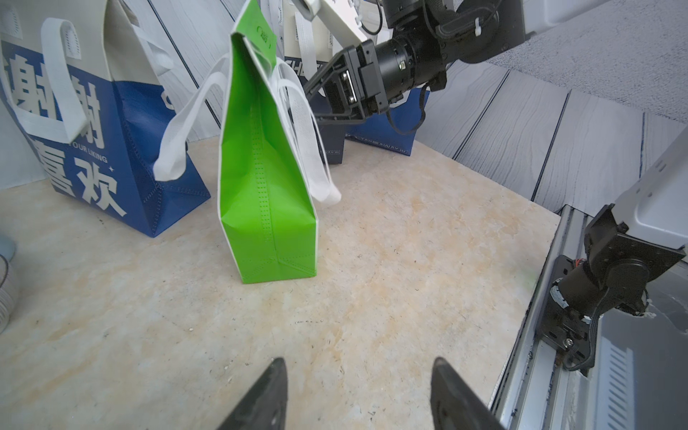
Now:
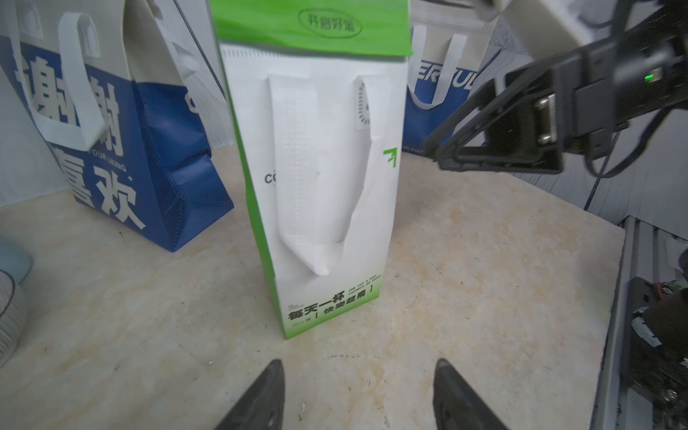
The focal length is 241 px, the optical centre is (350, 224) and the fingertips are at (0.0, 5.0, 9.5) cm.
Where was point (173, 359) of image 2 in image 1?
[157, 328]
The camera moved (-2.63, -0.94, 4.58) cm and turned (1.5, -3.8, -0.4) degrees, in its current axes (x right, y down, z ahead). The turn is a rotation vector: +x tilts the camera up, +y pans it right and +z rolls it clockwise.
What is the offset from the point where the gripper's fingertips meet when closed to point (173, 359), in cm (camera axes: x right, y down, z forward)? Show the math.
Same point in image 1: (157, 328)
Lens distortion: small
Without the rotation = (157, 328) rotated by (-1.5, 3.8, 0.4) degrees = (179, 329)
Disparity in y = 329 − 359 = -30 px
Pixels from centre = 329 − 224 = 105 px
Depth = (focal length × move down − pixels from centre × move ahead) / disparity = (241 × (-0.94) − 105 × 4.58) / (-30) = (-226.54 − 480.9) / (-30) = -707.44 / (-30) = 23.6 cm
Right of the camera ≈ -17.5 cm
Down from the camera ≈ 12.5 cm
Offset = (right, down, depth) − fingertips = (-17.5, 12.5, 23.6) − (0.0, 5.0, 9.5) = (-17.5, 7.5, 14.1) cm
If I closed now, would that point be between the fingertips? no
